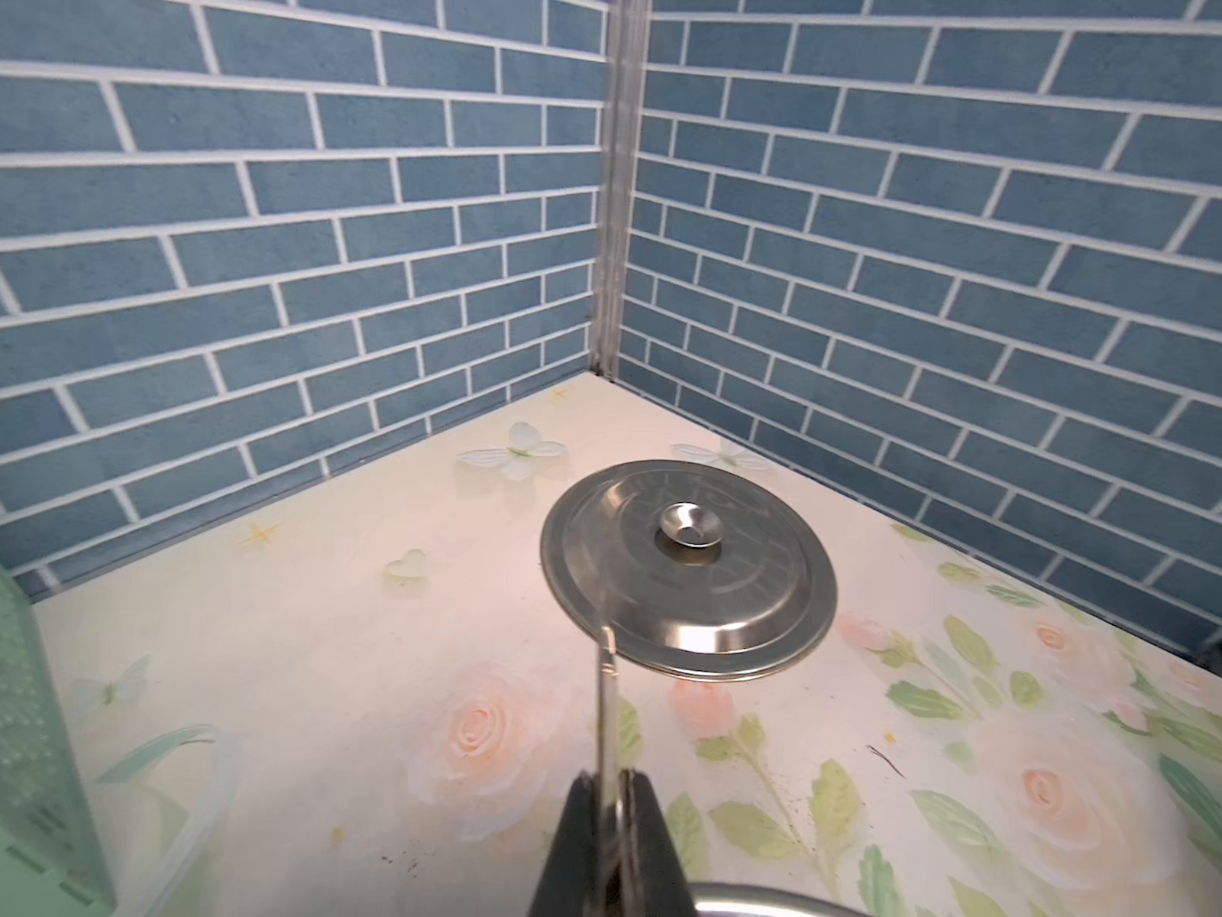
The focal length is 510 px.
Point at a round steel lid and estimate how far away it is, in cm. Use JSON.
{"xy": [675, 549], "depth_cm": 43.8}
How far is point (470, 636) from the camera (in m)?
0.380
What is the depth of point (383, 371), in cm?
51.7
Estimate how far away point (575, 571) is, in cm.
42.6
